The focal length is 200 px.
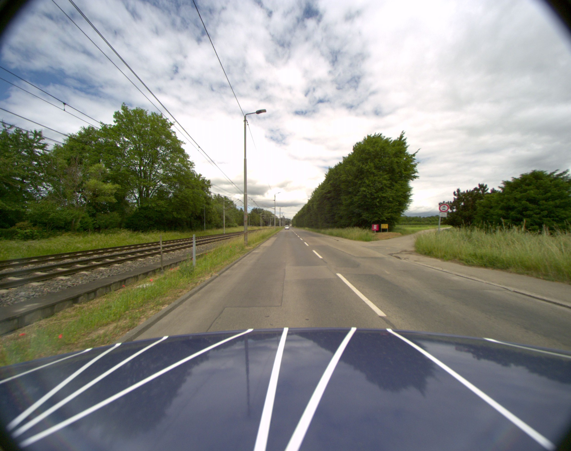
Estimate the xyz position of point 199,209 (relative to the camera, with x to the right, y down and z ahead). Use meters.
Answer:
(-17.63, -3.65, 40.39)

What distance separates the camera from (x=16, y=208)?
1688 cm

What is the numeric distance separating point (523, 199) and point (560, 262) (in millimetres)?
10118

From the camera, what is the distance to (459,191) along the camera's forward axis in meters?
22.8

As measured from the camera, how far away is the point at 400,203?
76.6 ft

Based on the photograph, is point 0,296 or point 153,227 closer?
point 0,296

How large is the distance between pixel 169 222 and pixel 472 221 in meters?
42.0

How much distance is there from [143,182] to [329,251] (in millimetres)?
26153

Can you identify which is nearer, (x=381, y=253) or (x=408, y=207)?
(x=381, y=253)

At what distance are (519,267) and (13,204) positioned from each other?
32.4 meters

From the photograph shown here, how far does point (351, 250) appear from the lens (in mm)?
13070

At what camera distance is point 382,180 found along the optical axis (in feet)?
71.8

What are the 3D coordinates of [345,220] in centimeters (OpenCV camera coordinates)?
(875, -111, 2955)

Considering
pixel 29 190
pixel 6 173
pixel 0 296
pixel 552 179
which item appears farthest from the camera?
pixel 29 190

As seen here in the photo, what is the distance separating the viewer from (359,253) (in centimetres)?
1161

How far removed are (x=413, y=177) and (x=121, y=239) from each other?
105 feet

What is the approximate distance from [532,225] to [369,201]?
13003mm

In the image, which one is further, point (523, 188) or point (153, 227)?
point (153, 227)

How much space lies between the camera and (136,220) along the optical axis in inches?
1150

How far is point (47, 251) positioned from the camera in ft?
42.1

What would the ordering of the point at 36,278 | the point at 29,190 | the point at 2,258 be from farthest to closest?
the point at 29,190, the point at 2,258, the point at 36,278

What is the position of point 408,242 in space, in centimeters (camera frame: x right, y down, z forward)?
(1000, 121, 1650)

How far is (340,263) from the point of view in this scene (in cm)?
860
